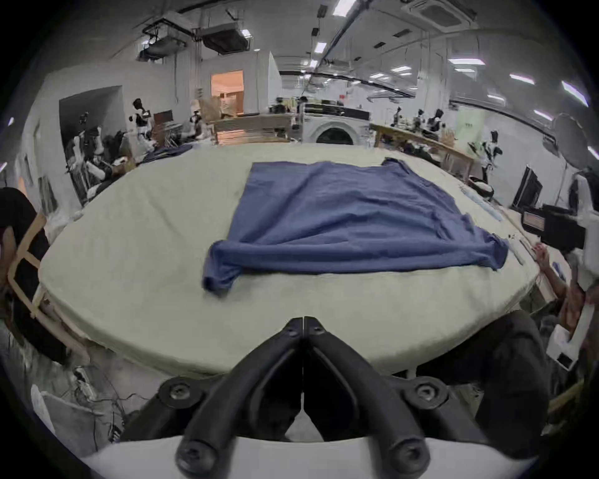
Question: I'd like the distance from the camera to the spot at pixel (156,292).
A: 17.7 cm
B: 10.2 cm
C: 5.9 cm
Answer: A: 17.7 cm

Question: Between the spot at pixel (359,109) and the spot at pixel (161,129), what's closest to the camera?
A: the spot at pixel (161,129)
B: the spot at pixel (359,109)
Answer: B: the spot at pixel (359,109)

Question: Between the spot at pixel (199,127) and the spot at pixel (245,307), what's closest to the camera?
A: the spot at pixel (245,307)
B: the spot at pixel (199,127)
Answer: A: the spot at pixel (245,307)

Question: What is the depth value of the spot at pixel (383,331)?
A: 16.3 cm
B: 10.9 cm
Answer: A: 16.3 cm

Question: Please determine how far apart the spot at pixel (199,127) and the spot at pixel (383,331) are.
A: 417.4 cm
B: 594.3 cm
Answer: A: 417.4 cm

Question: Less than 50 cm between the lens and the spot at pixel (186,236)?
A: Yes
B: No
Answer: A: Yes

